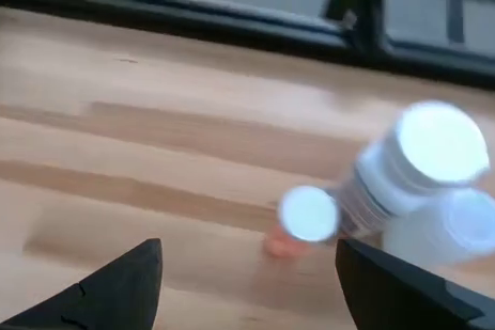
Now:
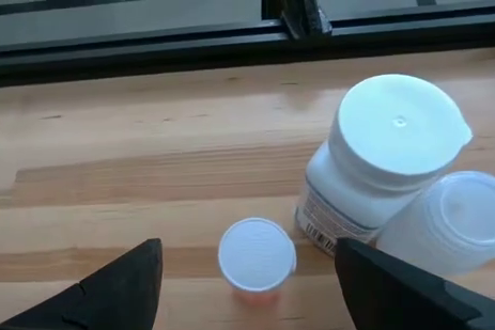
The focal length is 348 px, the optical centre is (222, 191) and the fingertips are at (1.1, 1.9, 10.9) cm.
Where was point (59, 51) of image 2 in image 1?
[147, 2]
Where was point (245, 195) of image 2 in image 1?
[287, 170]
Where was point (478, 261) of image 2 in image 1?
[465, 258]
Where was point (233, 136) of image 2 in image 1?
[287, 118]
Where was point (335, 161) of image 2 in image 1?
[383, 159]
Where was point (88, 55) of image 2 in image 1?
[173, 13]
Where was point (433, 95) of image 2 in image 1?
[470, 129]
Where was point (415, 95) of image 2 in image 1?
[459, 125]
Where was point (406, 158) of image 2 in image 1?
[441, 168]
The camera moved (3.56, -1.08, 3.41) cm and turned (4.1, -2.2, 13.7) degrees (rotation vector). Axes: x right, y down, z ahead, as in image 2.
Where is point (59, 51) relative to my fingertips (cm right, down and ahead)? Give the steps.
Match in image 1: (147, 2)
Lens distortion: small
Corrected for the turn = (147, 2) rotated by (-4.1, 2.2, -13.7) degrees = (125, 55)
Shift in x = 125 - 59 = 66 px
Pixels from centre = 125 - 222 = -97 px
Depth = (focal length * move right - pixels from centre * move ahead) / shift = (348 * 3.56 - (-97) * 3.41) / 66 = (1238.88 - (-330.77)) / 66 = 1569.65 / 66 = 23.8 cm
Right of the camera: about -11.3 cm
Down from the camera: about -9.7 cm
From the fingertips = (right, down, depth) - fingertips = (-11.3, -9.7, 23.8) - (1.1, 1.9, 10.9) = (-12.4, -11.6, 12.9) cm
Would closing now pinch that exact spot? no
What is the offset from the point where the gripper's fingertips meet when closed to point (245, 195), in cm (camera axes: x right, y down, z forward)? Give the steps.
Match in image 1: (287, 170)
Lens distortion: small
Corrected for the turn = (287, 170) rotated by (-4.1, 2.2, -13.7) degrees = (297, 178)
Shift in x = 297 - 245 = 52 px
Pixels from centre = 297 - 222 = 75 px
Depth = (focal length * move right - pixels from centre * move ahead) / shift = (348 * 3.56 - 75 * 3.41) / 52 = (1238.88 - 255.75) / 52 = 983.13 / 52 = 18.9 cm
Right of the camera = (x - centre x) * depth / focal length = (245 - 222) * 18.9 / 348 = 1.2 cm
Down from the camera = (y - centre y) * depth / focal length = (195 - 191) * 18.9 / 348 = 0.2 cm
From the fingertips = (right, down, depth) - fingertips = (1.2, 0.2, 18.9) - (1.1, 1.9, 10.9) = (0.1, -1.7, 8.0) cm
Would closing now pinch that exact spot? no
